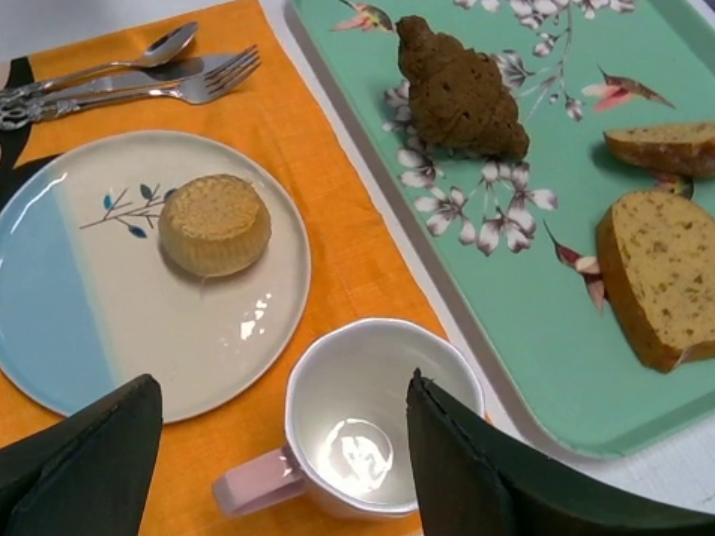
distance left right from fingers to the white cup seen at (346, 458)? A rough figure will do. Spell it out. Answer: Three centimetres to the right
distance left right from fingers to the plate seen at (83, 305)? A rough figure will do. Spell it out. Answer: Thirteen centimetres to the left
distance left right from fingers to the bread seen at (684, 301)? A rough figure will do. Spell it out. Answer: Twenty-four centimetres to the right
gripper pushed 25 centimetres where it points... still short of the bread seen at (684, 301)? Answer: No
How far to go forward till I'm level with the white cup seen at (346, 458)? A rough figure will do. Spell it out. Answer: Seven centimetres
